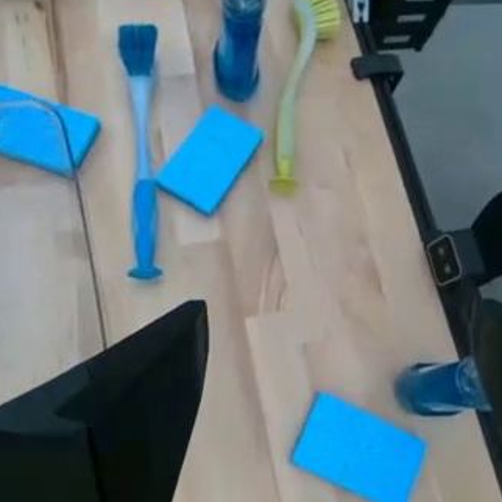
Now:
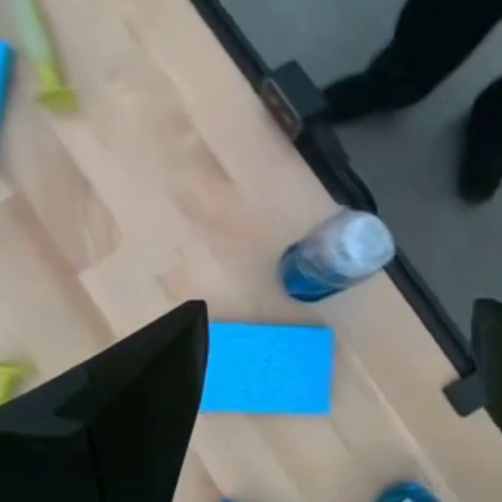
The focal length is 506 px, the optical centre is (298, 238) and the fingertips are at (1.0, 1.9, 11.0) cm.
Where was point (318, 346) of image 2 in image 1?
[409, 453]
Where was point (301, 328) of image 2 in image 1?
[401, 431]
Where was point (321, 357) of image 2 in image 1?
[409, 463]
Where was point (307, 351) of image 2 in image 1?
[400, 453]
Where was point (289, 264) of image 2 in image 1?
[407, 378]
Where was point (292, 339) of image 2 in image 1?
[391, 437]
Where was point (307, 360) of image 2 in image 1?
[397, 460]
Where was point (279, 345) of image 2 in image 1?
[383, 438]
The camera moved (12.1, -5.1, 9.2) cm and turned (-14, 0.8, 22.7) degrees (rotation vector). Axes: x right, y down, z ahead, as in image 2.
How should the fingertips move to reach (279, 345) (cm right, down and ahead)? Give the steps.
Match in image 1: (383, 438)
Lens distortion: small
With the camera's turn undone = (383, 438) rotated by (14, -0.8, -22.7) degrees = (415, 265)
Parallax in x = 415 − 279 = 136 px
Pixels from centre = 415 − 298 = 117 px
Depth = (focal length × move right − pixels from centre × move ahead) / parallax = (506 × 12.1 − 117 × 9.2) / 136 = (6122.6 − 1076.4) / 136 = 5046.2 / 136 = 37.1 cm
Right of the camera = (x − centre x) × depth / focal length = (279 − 298) × 37.1 / 506 = -1.4 cm
Down from the camera = (y − centre y) × depth / focal length = (345 − 238) × 37.1 / 506 = 7.8 cm
Offset = (right, down, depth) − fingertips = (-1.4, 7.8, 37.1) − (1.0, 1.9, 11.0) = (-2.4, 5.9, 26.1) cm
If I closed now, would that point be between the fingertips? no
